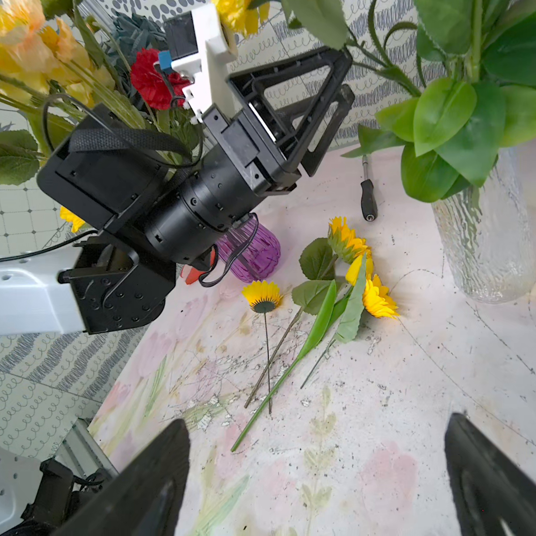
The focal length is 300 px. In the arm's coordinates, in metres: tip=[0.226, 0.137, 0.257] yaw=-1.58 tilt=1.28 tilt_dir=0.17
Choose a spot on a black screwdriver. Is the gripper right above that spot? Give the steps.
Black screwdriver: at (367, 197)
Spot straight below the gripper: (467, 519)
Gap right in the image ≈ -0.024 m
Gap up in the image ≈ 0.397 m
Image right, in the arm's axes = (cos(yaw), sin(yaw)) = (cos(-1.58), sin(-1.58)) = (-0.009, -1.000)
Image up, in the arm's axes = (-sin(yaw), cos(yaw)) = (1.000, -0.009)
Move = gap right * image right + gap up * image up = -0.024 * (-0.009, -1.000) + 0.397 * (1.000, -0.009) = (0.397, 0.020) m
Target = tip + move = (0.226, 0.137) + (0.397, 0.020) = (0.623, 0.157) m
Length of the move = sqrt(0.397^2 + 0.020^2) = 0.398 m
Lined up (within 0.02 m)? 0.398 >= 0.02, so no
